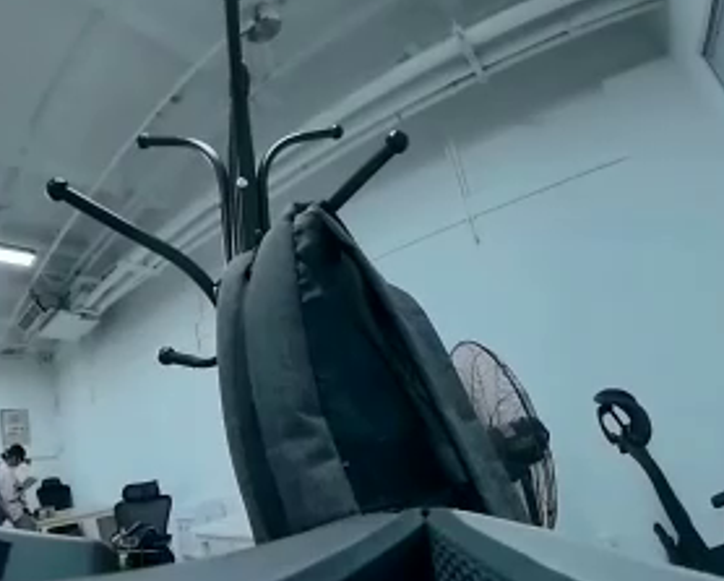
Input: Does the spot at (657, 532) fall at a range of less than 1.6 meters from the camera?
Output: Yep.
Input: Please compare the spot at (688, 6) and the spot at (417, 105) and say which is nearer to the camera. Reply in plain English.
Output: Of the spot at (688, 6) and the spot at (417, 105), the camera is closer to the spot at (688, 6).
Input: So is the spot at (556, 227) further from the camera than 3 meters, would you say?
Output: Nope.
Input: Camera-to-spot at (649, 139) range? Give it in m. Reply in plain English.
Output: In camera coordinates, the spot at (649, 139) has a depth of 1.46 meters.
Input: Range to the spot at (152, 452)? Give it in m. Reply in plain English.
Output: The spot at (152, 452) appears at a camera distance of 3.25 meters.
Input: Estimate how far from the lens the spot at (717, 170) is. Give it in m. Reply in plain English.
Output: Looking through the camera, the spot at (717, 170) is about 1.24 meters away.
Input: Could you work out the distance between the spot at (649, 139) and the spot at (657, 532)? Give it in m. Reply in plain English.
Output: Between the spot at (649, 139) and the spot at (657, 532), the distance is 1.64 meters.
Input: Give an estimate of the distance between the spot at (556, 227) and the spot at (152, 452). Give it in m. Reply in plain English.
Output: The spot at (556, 227) and the spot at (152, 452) are 3.65 meters apart.
